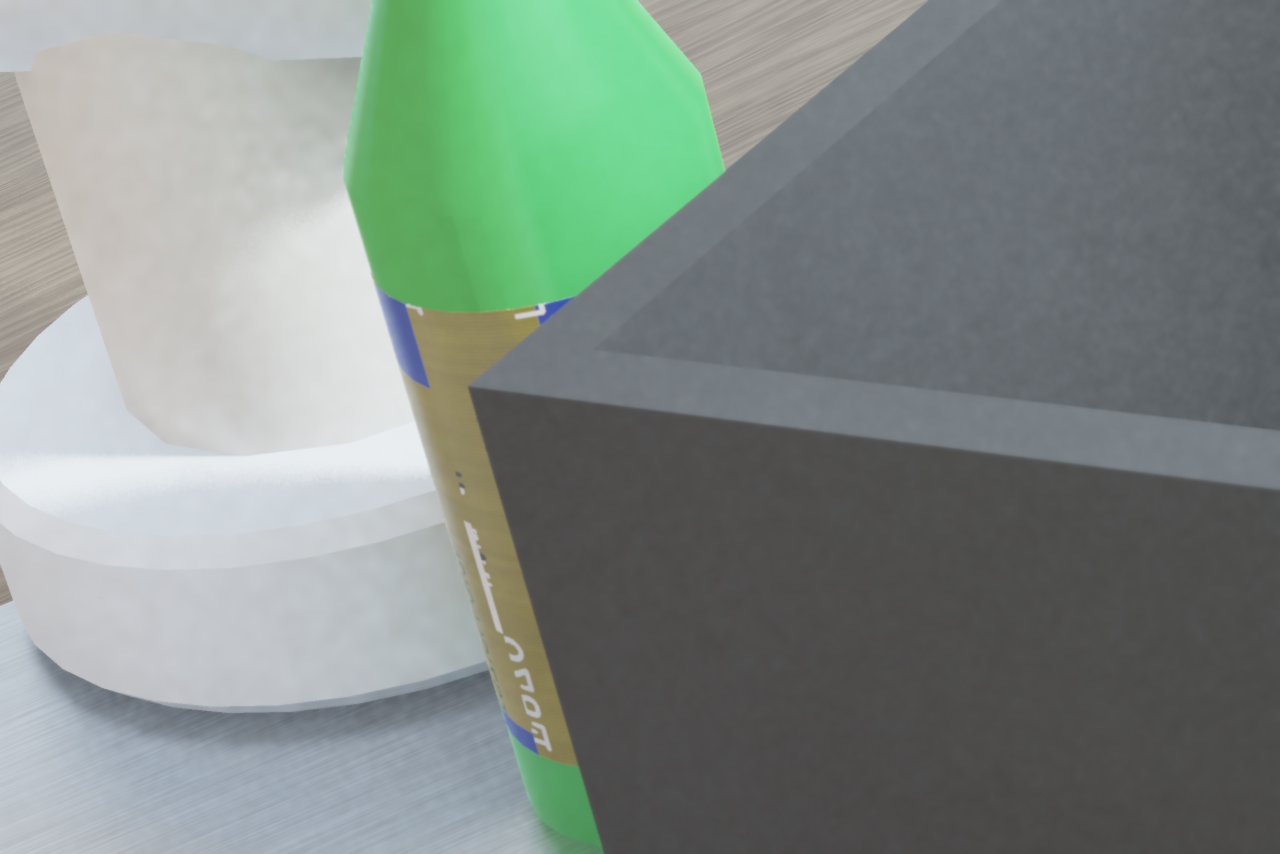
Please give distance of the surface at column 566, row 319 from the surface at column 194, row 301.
They're about 18.0 cm apart.
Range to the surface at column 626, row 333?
About 55.9 cm.
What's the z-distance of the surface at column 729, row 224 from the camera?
57.7 cm.
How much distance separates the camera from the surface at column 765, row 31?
Its depth is about 94.7 cm.
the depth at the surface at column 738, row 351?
57.9 cm.
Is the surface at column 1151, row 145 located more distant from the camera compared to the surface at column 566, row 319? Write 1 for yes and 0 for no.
1
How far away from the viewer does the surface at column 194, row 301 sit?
Close to 73.2 cm.
